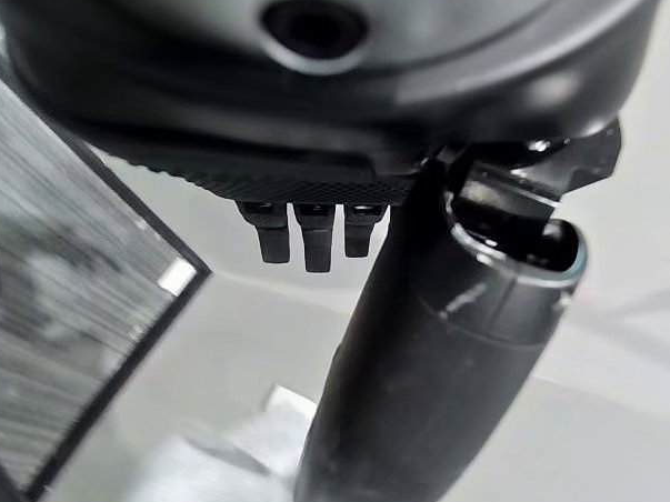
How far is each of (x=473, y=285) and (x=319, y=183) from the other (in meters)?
0.040

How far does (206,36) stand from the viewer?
0.045 m

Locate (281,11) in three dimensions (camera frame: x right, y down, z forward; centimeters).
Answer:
(-0.6, -2.9, 4.3)

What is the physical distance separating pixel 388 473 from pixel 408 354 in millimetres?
41

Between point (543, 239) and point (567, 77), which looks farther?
point (543, 239)

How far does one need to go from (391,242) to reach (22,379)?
3.407 feet

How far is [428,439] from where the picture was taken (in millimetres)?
82

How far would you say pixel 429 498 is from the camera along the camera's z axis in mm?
94

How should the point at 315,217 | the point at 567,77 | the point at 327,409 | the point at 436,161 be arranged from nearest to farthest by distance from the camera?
the point at 567,77 → the point at 436,161 → the point at 327,409 → the point at 315,217

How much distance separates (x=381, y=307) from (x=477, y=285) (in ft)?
0.079

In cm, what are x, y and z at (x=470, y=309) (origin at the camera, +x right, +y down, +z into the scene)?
(2.7, 1.2, 6.5)

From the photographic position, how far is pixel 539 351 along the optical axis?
0.229ft

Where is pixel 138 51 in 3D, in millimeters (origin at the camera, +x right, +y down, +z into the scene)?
(-26, -26, 48)

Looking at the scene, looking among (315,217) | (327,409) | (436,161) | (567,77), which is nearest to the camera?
(567,77)

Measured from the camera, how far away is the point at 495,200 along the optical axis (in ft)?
0.216

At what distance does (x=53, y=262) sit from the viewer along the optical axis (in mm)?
803

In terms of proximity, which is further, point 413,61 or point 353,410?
point 353,410

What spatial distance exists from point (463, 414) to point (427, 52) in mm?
74

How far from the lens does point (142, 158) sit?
64mm

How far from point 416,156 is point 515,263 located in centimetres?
2.7

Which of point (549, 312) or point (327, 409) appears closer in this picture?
point (549, 312)

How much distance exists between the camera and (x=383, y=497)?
95mm

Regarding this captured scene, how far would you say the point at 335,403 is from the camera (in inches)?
3.75
